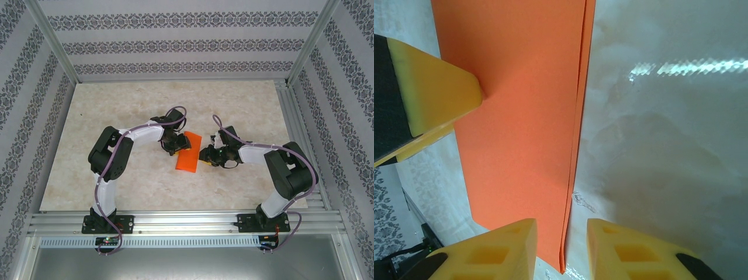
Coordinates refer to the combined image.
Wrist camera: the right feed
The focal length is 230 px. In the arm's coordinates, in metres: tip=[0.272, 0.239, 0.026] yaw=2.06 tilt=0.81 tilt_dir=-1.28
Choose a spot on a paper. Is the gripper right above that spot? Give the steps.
Paper: pixel (520, 105)
Spot straight below the gripper: (590, 210)
Offset right in the image ≈ -0.044 m
Offset up in the image ≈ 0.044 m
Image right, in the arm's axes = (cos(yaw), sin(yaw)) = (cos(2.06), sin(2.06)) = (-0.470, 0.883)
Image up, in the arm's axes = (-sin(yaw), cos(yaw)) = (-0.883, -0.470)
Move = offset right · image right + offset up · image up = -0.044 · (-0.470, 0.883) + 0.044 · (-0.883, -0.470) = (-0.018, -0.060) m
Goal = tip + move = (0.272, 0.239) + (-0.018, -0.060) = (0.254, 0.179) m
Distance to move = √((-0.018)² + (-0.060)²) = 0.063 m
Lined up (within 0.02 m)? 0.063 ≥ 0.02, so no
